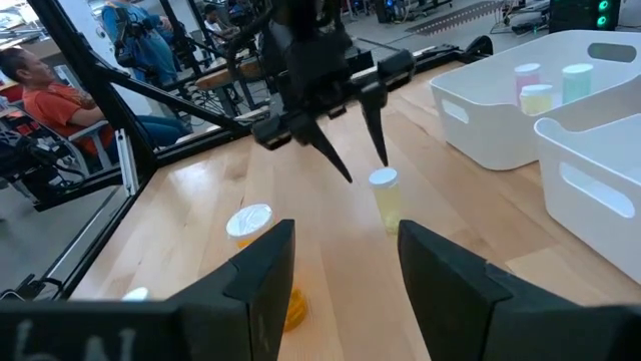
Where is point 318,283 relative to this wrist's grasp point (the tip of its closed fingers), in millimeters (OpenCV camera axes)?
(-11, 68, 165)

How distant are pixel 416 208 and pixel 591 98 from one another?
0.191 m

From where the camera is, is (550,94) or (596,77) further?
(596,77)

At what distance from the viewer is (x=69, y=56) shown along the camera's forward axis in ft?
1.852

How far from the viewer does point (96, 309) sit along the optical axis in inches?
1.40

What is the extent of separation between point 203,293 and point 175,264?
347 millimetres

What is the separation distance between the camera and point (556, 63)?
410 mm

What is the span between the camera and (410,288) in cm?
9.5

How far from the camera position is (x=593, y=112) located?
1.014 feet

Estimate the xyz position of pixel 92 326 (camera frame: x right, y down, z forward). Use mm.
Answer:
(-25, 16, 35)

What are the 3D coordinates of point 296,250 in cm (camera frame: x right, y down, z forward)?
(-2.2, 6.8, 31.7)

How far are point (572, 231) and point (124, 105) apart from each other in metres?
0.712

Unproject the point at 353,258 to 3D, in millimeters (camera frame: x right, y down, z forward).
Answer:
(29, 68, 286)

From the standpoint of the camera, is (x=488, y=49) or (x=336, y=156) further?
(x=488, y=49)

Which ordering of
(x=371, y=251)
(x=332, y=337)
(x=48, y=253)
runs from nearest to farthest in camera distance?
(x=332, y=337) < (x=371, y=251) < (x=48, y=253)

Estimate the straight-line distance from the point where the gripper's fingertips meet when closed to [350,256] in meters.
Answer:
0.187

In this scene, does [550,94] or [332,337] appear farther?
[550,94]

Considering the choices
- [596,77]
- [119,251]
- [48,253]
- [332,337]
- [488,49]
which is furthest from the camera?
[48,253]

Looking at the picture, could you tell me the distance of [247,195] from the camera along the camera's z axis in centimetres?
45.3

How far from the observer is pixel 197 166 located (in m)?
0.612

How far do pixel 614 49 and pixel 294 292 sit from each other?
0.425 meters

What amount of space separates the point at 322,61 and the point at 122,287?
1.085ft

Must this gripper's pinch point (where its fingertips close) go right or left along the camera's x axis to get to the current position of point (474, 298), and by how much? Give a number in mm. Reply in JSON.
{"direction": "right", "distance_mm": 20}

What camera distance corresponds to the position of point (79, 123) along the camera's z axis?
5.958 ft

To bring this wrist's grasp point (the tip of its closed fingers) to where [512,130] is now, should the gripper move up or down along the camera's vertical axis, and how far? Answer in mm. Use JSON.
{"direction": "up", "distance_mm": 65}

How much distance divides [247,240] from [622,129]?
318 mm

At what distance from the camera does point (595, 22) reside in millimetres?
2364
